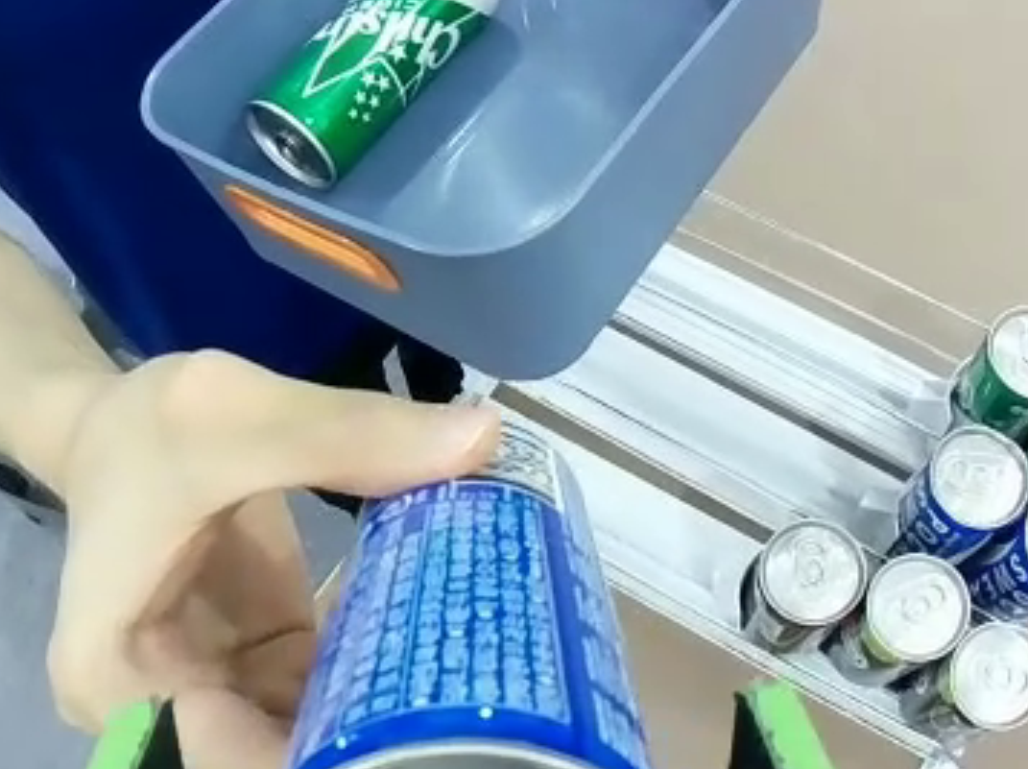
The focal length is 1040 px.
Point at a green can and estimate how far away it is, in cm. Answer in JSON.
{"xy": [372, 61], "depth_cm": 42.8}
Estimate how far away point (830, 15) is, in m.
0.740
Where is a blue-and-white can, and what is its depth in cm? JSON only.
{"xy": [470, 741], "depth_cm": 13.5}
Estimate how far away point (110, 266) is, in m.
0.599
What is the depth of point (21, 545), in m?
1.681
